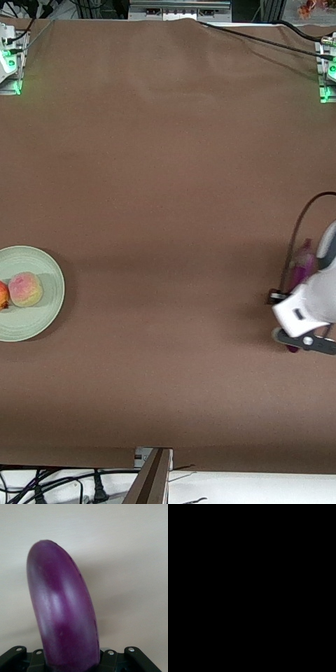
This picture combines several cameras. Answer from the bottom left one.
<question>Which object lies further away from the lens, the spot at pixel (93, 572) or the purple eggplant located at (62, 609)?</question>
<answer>The spot at pixel (93, 572).</answer>
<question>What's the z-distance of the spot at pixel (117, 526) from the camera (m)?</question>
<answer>Roughly 0.187 m.</answer>
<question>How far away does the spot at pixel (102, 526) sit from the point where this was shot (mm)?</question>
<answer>Roughly 185 mm.</answer>
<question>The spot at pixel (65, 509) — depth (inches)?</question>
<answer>Roughly 7.0 in.</answer>
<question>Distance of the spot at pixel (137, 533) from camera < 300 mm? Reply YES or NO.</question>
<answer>YES.</answer>
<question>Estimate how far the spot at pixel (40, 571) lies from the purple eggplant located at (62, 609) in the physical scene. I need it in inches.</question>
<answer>Roughly 1.2 in.</answer>
